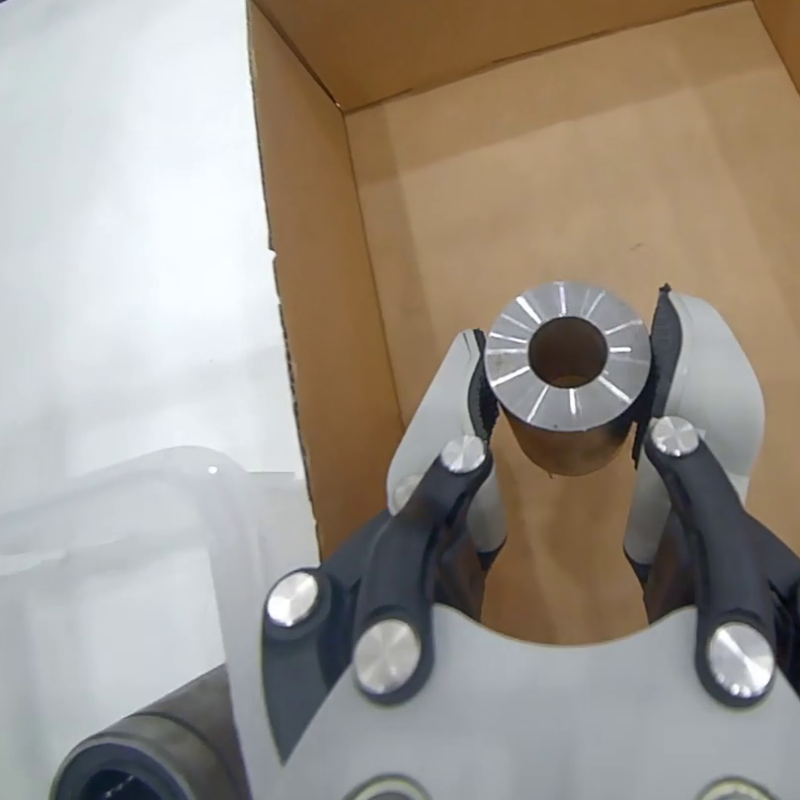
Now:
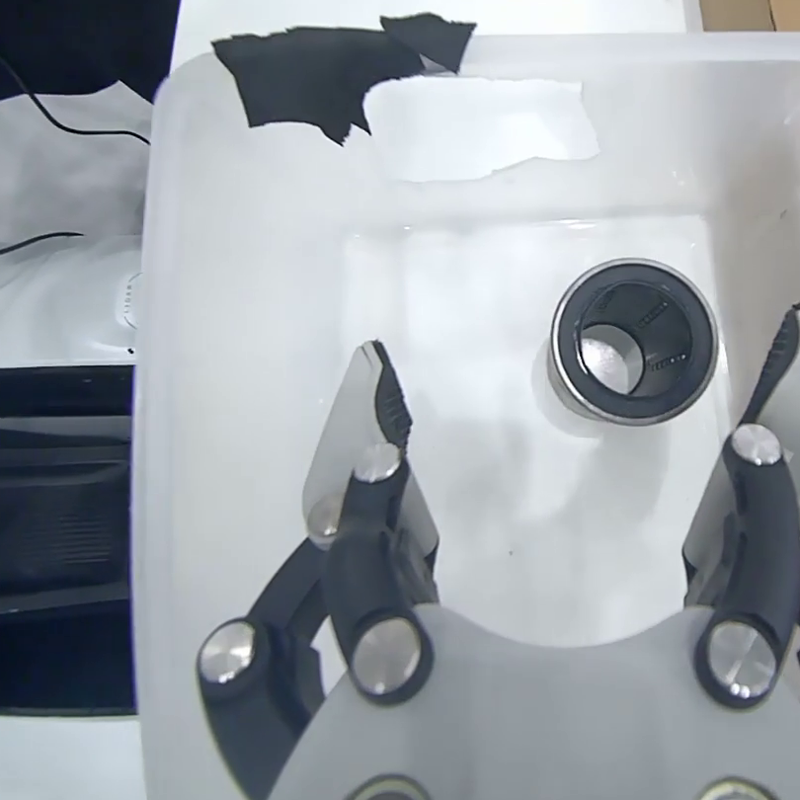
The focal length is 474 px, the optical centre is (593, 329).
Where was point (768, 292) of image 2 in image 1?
hidden
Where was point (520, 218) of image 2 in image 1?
[177, 547]
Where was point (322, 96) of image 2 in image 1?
out of view
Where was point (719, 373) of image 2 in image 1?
hidden
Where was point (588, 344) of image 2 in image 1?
hidden
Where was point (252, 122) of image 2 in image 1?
out of view
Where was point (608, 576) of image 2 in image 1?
out of view
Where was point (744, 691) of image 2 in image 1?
on the gripper
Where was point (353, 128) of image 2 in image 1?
out of view
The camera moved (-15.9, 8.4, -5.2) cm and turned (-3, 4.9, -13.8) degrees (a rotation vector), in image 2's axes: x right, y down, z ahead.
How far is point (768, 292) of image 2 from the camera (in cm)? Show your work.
Match in image 1: hidden, so can't triangulate
Estimated depth ~ 18.3 cm
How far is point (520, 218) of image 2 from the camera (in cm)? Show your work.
Match in image 1: (177, 547)
Lens distortion: too large to triangulate
Estimated depth ~ 21.5 cm
